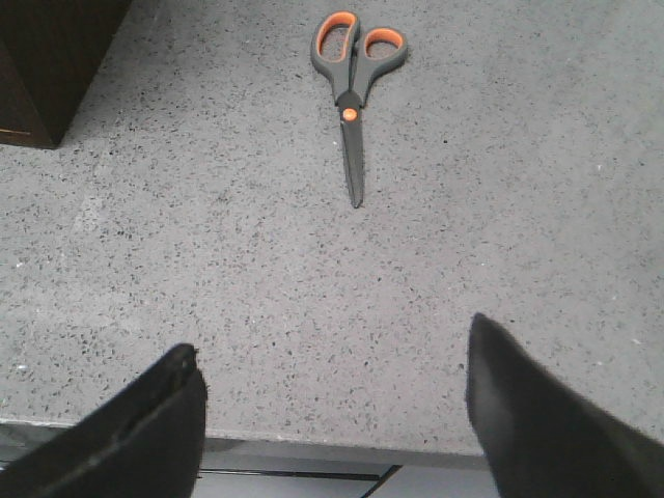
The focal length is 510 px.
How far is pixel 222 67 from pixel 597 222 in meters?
0.29

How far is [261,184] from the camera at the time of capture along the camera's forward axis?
33.9cm

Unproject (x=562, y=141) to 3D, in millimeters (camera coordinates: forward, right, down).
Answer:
(389, 177, -72)

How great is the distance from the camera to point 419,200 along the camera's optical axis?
1.129ft

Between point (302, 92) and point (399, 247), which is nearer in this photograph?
point (399, 247)

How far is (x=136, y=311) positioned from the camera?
28.2cm

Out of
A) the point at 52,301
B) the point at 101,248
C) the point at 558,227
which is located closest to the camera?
the point at 52,301

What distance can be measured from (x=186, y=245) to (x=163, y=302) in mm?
39

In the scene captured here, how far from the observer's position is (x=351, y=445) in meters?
0.25

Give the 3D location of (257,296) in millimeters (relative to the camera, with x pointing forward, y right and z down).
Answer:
(293, -41, 34)

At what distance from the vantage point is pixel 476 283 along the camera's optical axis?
0.31 metres

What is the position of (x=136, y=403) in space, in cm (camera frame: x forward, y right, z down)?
(8.7, -3.2, 2.8)

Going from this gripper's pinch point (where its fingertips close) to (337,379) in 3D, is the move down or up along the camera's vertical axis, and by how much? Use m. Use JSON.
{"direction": "down", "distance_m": 0.043}

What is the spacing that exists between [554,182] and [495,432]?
0.30 meters

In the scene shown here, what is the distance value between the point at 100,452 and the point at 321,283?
231 millimetres

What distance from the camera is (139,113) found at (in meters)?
0.36

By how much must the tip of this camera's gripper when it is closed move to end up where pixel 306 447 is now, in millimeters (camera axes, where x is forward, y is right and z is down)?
(138, -14, 73)

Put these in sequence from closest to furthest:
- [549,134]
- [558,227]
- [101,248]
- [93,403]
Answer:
[93,403] → [101,248] → [558,227] → [549,134]

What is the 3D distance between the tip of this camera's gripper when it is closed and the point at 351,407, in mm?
157

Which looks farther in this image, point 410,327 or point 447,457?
point 410,327

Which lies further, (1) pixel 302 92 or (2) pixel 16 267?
(1) pixel 302 92

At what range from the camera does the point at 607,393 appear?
0.28 m

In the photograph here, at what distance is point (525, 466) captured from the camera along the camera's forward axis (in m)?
0.09

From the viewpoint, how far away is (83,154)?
0.34m

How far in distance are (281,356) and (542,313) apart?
0.15 metres

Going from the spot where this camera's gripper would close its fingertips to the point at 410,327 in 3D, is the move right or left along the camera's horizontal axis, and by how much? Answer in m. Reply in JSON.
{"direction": "right", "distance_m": 0.043}

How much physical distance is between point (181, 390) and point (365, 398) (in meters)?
0.18
